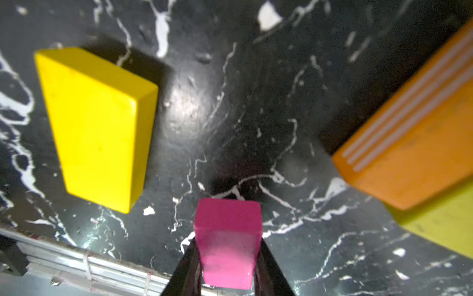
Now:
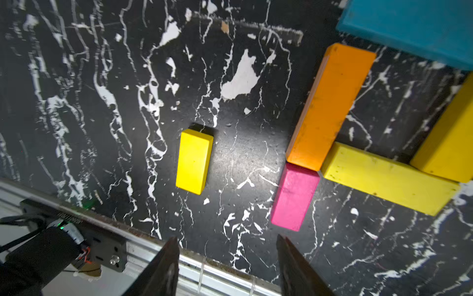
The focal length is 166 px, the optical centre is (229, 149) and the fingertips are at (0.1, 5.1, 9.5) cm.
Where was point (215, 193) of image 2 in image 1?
[165, 202]
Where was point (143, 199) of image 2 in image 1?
[19, 193]
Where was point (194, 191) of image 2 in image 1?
[117, 208]
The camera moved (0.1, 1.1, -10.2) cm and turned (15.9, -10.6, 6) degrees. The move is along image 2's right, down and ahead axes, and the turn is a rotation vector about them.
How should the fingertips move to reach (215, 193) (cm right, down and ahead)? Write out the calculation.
Same point in image 1: (165, 202)
Lens distortion: small
With the camera's turn undone = (165, 202) rotated by (-15.9, 10.6, -6) degrees = (201, 260)
Parallax in y = 260 - 193 = 67 px
Pixels from centre = 260 - 149 = 111 px
Depth = (focal length · move down - pixels from centre · move ahead) / parallax = (166 · 1.1 - 111 · (-10.2)) / 67 = (182.6 - (-1132.2)) / 67 = 1314.8 / 67 = 19.6 cm
Right of the camera ≈ -1.7 cm
Down from the camera ≈ 4.7 cm
Offset = (right, down, depth) - fingertips = (-1.7, 4.7, 19.6) - (0.1, 5.1, 9.5) = (-1.8, -0.4, 10.1) cm
Is that point where the fingertips would close? no
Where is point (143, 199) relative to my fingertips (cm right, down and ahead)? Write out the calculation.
Same point in image 1: (19, 193)
Lens distortion: small
With the camera's turn undone = (19, 193) rotated by (-15.9, 10.6, -6) degrees = (72, 253)
Parallax in x = 72 - 143 = -71 px
Pixels from centre = 72 - 229 = -157 px
Depth = (focal length · move right - pixels from centre · move ahead) / parallax = (166 · 0.1 - (-157) · (-10.2)) / (-71) = (16.6 - 1601.4) / (-71) = -1584.8 / (-71) = 22.3 cm
Right of the camera ≈ -11.6 cm
Down from the camera ≈ 6.3 cm
Offset = (right, down, depth) - fingertips = (-11.6, 6.3, 22.3) - (0.1, 5.1, 9.5) = (-11.7, 1.2, 12.8) cm
Is that point where the fingertips would close? no
